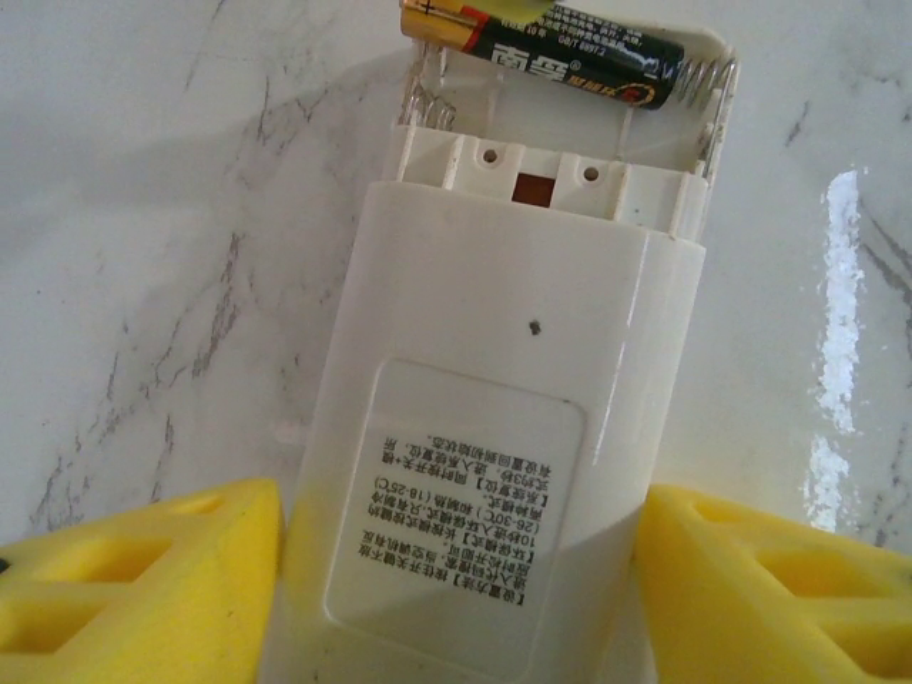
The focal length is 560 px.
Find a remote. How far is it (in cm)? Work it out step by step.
Pixel: (485, 356)
Edges: (339, 320), (669, 399)
Span in pixels = √((669 - 339)² + (399 - 320)²) = 339 px
True span ≈ 5.2 cm
Distance = focal length · true span / span in pixels = 560 · 5.2 / 339 = 8.6 cm
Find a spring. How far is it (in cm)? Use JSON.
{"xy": [706, 93], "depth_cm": 8.9}
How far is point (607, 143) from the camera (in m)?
0.10
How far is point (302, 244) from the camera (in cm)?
10.8
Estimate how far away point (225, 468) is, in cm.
10.8
